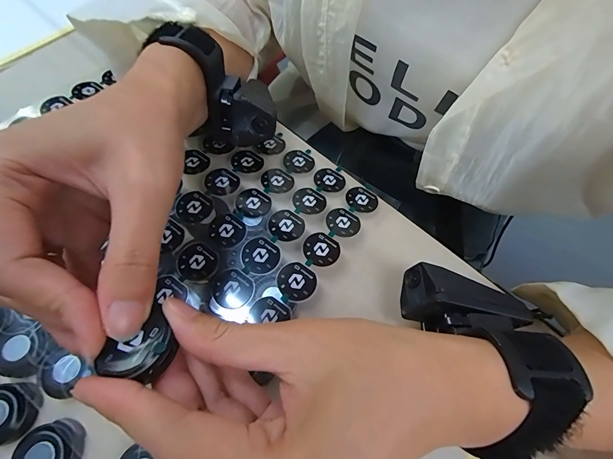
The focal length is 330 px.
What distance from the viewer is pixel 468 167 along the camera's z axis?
21.5 cm

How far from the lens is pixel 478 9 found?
15.9cm

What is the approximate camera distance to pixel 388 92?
0.791ft

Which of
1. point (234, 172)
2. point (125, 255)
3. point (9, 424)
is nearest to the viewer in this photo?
point (125, 255)

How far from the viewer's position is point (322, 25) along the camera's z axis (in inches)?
8.55

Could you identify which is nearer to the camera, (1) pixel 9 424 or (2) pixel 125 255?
(2) pixel 125 255

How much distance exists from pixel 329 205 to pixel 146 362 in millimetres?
155

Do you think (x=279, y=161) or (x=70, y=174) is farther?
(x=279, y=161)

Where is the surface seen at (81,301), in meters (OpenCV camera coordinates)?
(-0.082, 0.026, 0.119)

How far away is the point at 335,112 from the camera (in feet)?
0.94

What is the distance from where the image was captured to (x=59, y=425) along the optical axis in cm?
17.1

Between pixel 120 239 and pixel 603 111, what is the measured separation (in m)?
0.24

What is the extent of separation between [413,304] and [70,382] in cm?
19.2

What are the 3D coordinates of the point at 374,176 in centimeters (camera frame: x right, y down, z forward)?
(7.0, -5.5, 33.7)

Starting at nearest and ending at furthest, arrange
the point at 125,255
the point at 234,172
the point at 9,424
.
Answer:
the point at 125,255 < the point at 9,424 < the point at 234,172

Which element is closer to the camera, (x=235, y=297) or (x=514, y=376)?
(x=514, y=376)

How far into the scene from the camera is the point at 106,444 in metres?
0.18

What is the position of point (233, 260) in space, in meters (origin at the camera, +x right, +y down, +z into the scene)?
(-0.047, 0.020, 0.212)

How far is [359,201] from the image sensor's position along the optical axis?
244 mm

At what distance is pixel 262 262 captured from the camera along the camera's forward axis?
211mm

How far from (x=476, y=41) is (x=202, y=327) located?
0.19m

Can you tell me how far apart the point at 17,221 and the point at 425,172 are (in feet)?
0.74

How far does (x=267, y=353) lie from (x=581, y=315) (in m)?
0.16
